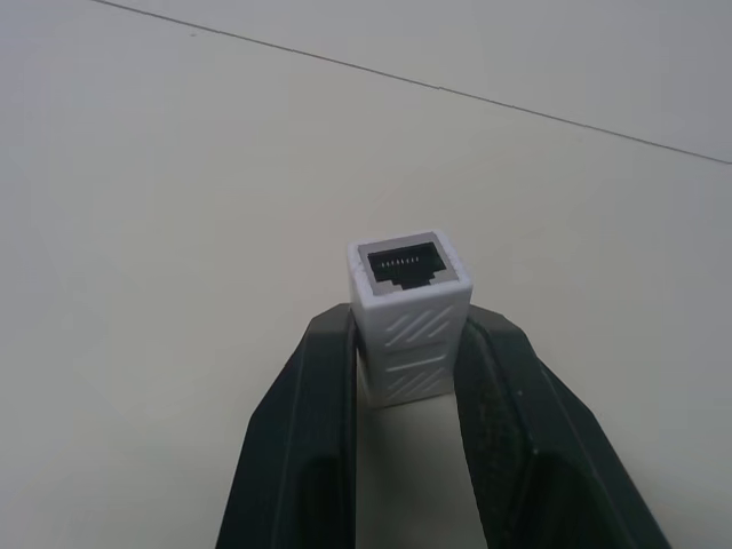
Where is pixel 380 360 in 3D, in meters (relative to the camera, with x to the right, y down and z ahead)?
(0.003, 0.016, 0.088)

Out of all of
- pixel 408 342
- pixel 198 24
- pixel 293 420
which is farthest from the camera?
pixel 198 24

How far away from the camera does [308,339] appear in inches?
3.11

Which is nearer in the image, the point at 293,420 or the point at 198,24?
the point at 293,420

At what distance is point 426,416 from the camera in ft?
0.327

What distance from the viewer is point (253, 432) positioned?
6.3 cm

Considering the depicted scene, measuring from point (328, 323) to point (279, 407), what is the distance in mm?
24

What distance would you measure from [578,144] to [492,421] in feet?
0.467

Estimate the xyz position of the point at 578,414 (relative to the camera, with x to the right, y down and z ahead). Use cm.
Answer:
(3.0, 1.9, 6.3)

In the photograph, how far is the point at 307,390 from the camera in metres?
0.067

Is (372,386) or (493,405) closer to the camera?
(493,405)

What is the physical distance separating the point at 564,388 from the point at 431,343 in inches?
1.04

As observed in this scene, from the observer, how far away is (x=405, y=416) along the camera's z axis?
0.100 metres

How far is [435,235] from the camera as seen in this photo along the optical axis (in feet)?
0.298

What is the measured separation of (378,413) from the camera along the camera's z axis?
101mm

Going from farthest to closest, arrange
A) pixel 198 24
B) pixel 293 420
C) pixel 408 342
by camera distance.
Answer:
1. pixel 198 24
2. pixel 408 342
3. pixel 293 420

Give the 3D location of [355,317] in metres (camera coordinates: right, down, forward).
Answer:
(-0.002, 0.008, 0.090)

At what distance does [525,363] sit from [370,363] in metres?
0.031

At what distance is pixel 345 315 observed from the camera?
3.51 inches

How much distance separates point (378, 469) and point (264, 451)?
0.040 m

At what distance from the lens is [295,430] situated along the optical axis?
0.061 m

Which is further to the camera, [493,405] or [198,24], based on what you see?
[198,24]

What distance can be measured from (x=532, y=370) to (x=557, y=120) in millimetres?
149
